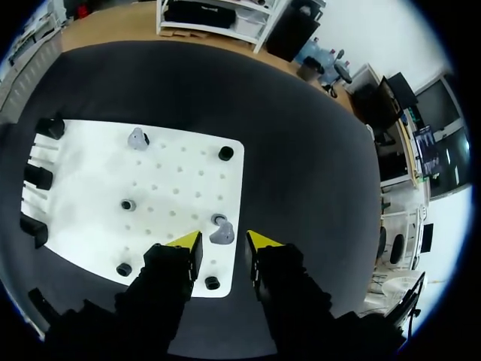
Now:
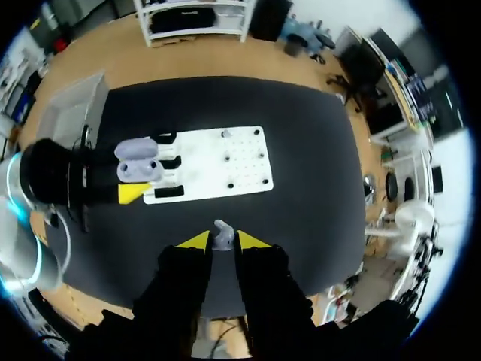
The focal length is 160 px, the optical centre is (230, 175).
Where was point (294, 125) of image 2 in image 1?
[309, 155]
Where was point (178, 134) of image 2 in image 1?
[73, 123]
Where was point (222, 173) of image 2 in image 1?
[113, 233]
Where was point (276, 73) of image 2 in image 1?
hidden
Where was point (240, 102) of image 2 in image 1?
[209, 82]
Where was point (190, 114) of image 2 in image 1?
[110, 90]
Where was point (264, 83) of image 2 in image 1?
[269, 69]
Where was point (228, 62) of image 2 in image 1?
hidden
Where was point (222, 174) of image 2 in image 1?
[112, 235]
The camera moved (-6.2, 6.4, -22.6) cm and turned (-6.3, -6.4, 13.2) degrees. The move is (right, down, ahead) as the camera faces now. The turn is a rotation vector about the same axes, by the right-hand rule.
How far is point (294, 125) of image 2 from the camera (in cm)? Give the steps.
Same point in image 1: (309, 155)
Lens distortion: too large to triangulate
Depth ≈ 40.2 cm
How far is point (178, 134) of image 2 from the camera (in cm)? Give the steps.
Same point in image 1: (73, 123)
Lens distortion: too large to triangulate
Depth ≈ 35.2 cm
